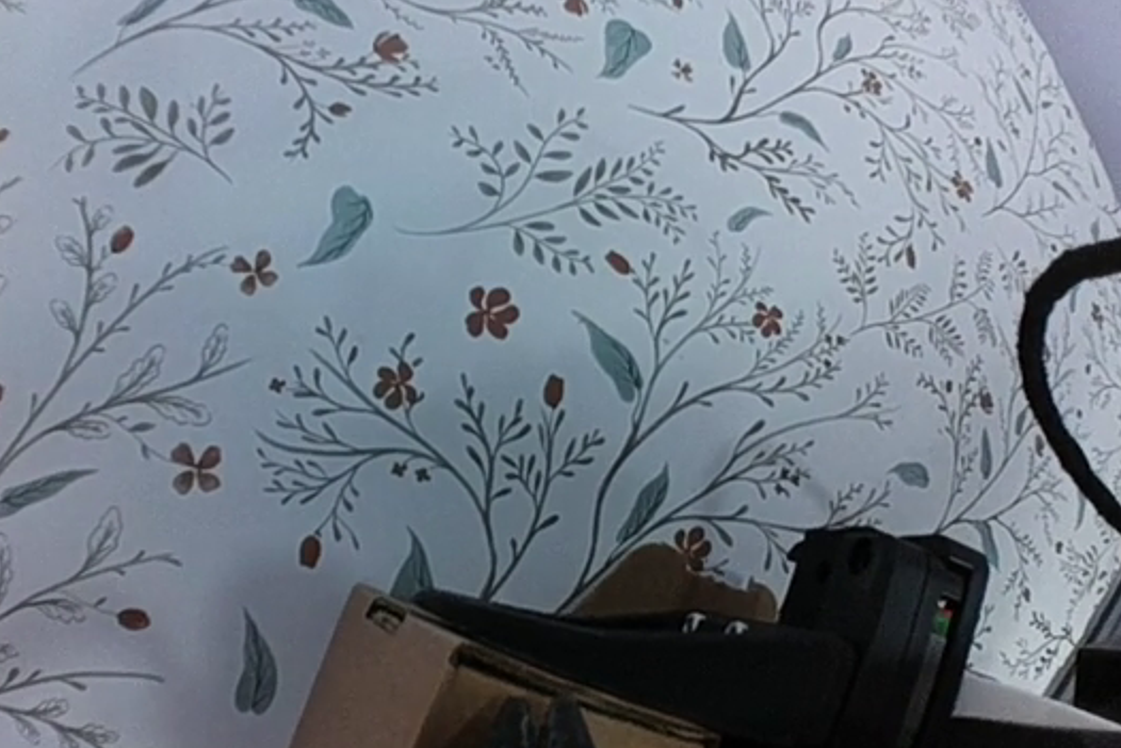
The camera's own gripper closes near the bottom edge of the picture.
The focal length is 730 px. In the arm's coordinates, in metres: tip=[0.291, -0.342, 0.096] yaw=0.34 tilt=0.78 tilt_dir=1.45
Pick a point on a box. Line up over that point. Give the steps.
Box: pixel (388, 740)
Spot straight below the gripper: (390, 640)
Gap right in the picture ≈ -0.017 m
Gap up in the picture ≈ -0.006 m
Picture right, in the arm's axes = (cos(yaw), sin(yaw)) = (cos(0.34), sin(0.34)) = (0.943, 0.333)
Picture up, in the arm's axes = (-sin(yaw), cos(yaw)) = (-0.333, 0.943)
Move = gap right · picture right + gap up · picture up = -0.017 · (0.943, 0.333) + (-0.006) · (-0.333, 0.943) = (-0.014, -0.011) m
Goal = tip + move = (0.291, -0.342) + (-0.014, -0.011) = (0.277, -0.353) m
Length of the move = √((-0.014)² + (-0.011)²) = 0.018 m
Lined up before the move (within 0.02 m)? 0.018 < 0.02, so yes
